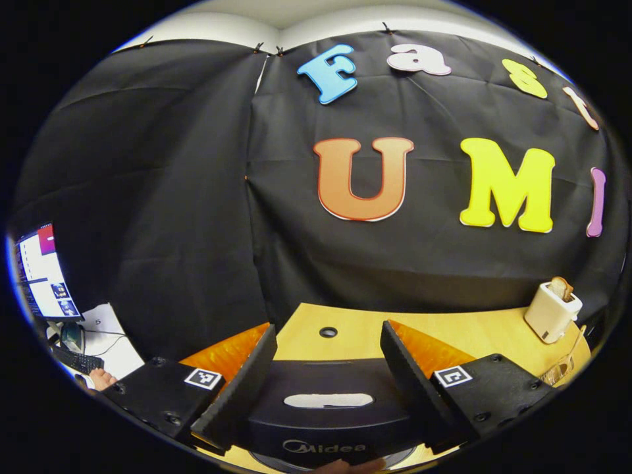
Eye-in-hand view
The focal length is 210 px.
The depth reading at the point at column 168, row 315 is 23 inches.
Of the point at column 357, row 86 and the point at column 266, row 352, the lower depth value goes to the point at column 266, row 352.
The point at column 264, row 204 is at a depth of 27 inches.
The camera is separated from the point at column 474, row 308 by 20 inches.
